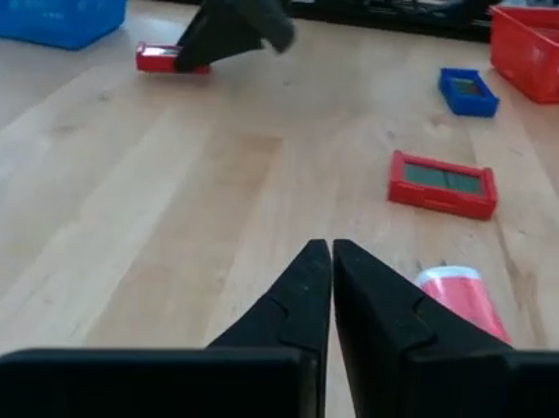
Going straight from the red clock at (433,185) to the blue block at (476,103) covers 13.6 centimetres.
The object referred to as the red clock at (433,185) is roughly 6.2 centimetres long.
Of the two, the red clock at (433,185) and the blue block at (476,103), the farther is the blue block.
